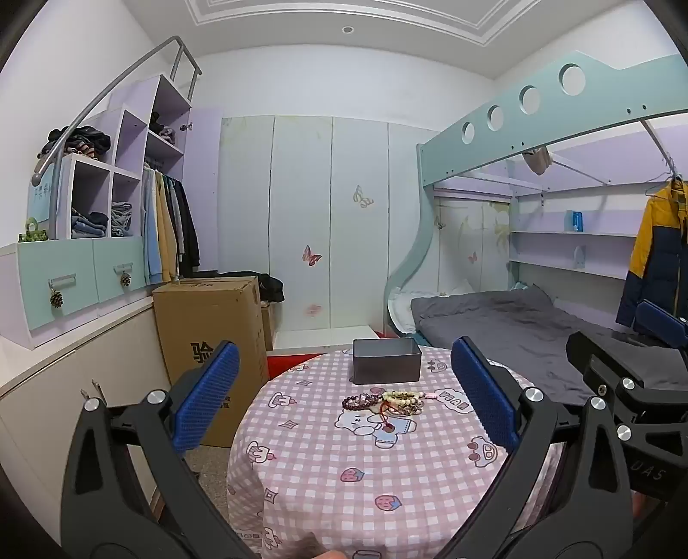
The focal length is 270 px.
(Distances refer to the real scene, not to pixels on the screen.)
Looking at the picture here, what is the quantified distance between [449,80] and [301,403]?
2.484 metres

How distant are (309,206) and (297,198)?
9.0cm

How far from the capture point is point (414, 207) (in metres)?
1.773

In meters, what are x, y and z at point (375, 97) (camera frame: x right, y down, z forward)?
(0.216, -1.238, 1.680)

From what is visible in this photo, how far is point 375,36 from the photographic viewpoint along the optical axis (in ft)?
4.819

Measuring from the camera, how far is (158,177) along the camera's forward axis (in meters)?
1.042

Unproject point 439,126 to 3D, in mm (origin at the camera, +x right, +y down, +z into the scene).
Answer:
(723, -1081, 1784)

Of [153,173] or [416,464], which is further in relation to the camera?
[153,173]

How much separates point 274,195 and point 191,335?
101.5 cm

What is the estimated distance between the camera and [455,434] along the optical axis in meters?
0.328

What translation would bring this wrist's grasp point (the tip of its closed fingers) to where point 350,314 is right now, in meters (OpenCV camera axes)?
(0.029, 0.301, 1.645)

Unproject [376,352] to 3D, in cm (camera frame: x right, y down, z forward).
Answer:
(7.0, 20.4, 59.4)

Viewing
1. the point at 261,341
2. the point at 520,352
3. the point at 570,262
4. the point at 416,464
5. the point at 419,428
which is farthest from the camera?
the point at 570,262

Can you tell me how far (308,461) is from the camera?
0.957ft

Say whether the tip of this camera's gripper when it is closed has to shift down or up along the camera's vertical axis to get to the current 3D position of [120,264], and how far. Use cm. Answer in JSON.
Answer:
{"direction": "up", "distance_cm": 3.8}

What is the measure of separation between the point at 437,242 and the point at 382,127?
2.985 ft

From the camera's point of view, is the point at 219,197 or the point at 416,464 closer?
the point at 416,464

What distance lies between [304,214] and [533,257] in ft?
5.720

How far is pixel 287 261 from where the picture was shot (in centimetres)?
167.0

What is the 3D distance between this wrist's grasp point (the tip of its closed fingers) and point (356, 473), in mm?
275

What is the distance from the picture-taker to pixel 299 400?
1.480 ft

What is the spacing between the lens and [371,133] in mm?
1683

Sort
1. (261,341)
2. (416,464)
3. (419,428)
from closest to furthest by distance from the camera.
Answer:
1. (416,464)
2. (419,428)
3. (261,341)

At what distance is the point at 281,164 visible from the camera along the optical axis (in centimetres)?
160.3

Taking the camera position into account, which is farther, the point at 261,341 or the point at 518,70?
the point at 518,70

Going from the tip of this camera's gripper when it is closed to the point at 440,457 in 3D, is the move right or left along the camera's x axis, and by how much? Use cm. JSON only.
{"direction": "right", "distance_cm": 13.3}

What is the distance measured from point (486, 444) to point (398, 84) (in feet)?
7.196
